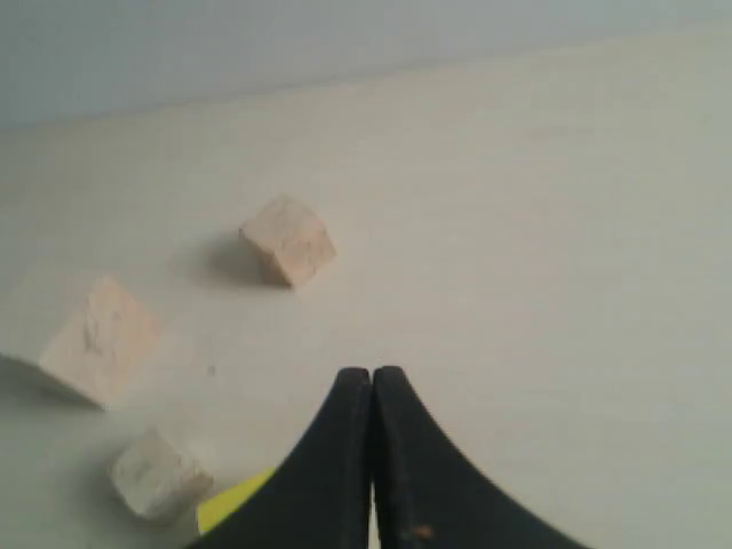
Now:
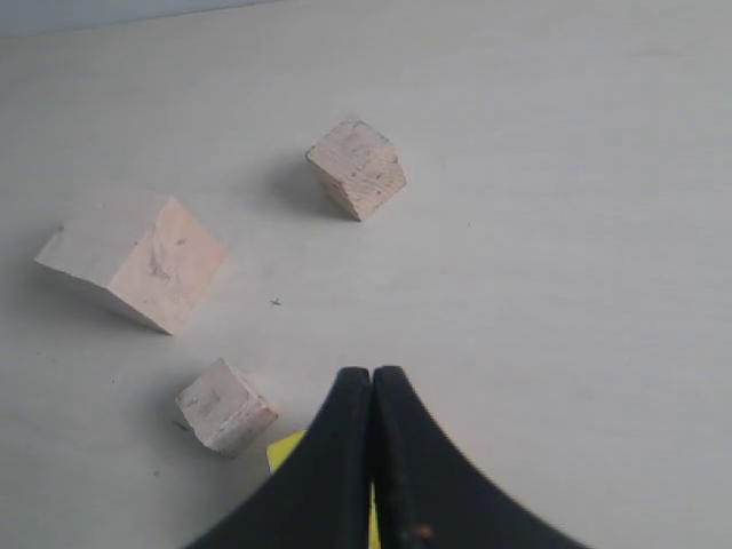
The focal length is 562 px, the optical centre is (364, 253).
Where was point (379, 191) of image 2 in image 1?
[310, 261]
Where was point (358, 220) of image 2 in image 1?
[292, 289]
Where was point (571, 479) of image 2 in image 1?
hidden
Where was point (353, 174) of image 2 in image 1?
[285, 245]
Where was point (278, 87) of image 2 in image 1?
[215, 171]
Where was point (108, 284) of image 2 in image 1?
[39, 359]
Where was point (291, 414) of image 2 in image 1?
[226, 478]
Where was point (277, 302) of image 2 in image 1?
[212, 371]
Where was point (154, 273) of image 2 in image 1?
[88, 349]
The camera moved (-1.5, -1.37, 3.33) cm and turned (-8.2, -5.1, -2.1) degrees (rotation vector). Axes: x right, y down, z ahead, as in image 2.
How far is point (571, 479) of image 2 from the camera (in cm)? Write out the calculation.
Match in image 1: hidden, so can't triangulate
Depth: about 29.9 cm
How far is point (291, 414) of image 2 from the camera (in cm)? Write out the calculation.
Match in image 1: (226, 478)
Lens distortion: small
Corrected for the turn = (226, 478) rotated by (8.2, 5.1, 2.1) degrees = (277, 382)
Shift in y = 382 - 414 = -32 px
Pixels from centre = 382 - 253 = 129 px
Depth = (focal length * move down - pixels from centre * move ahead) / shift = (562 * (-1.37) - 129 * 3.33) / (-32) = (-769.94 - 429.57) / (-32) = -1199.51 / (-32) = 37.5 cm
